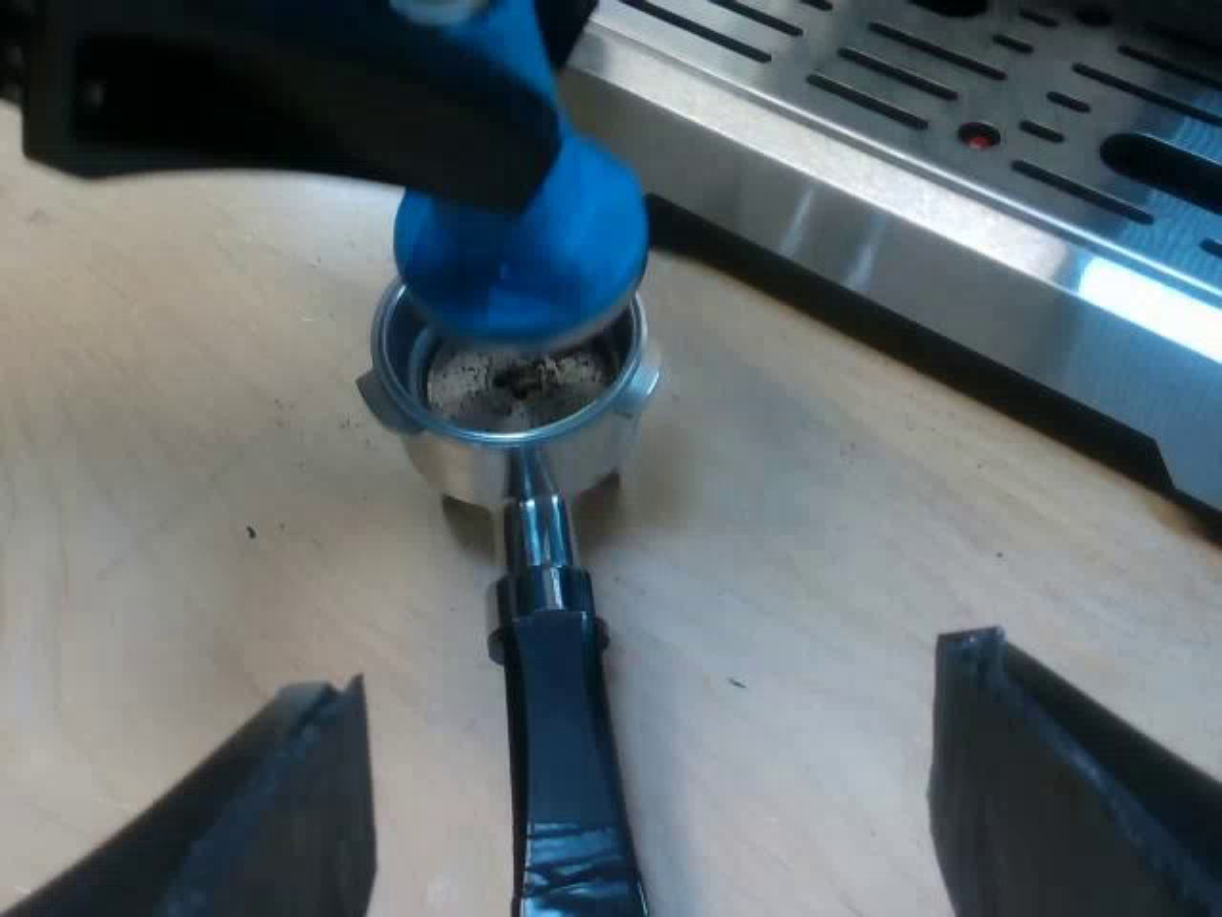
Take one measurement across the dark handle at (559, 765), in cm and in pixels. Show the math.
True span: about 2.1 cm
Endpoints: (512, 767), (617, 763)
Span in pixels = sqrt((617 - 512)^2 + (767 - 763)^2) = 105 px
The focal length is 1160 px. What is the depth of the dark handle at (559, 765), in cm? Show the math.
Depth = focal length * true span / span in pixels = 1160 * 2.1 / 105 = 23.2 cm
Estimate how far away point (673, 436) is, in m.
0.317
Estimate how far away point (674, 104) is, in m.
0.320
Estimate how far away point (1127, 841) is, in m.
0.079
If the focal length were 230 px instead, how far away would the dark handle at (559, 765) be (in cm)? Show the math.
Depth = focal length * true span / span in pixels = 230 * 2.1 / 105 = 4.6 cm
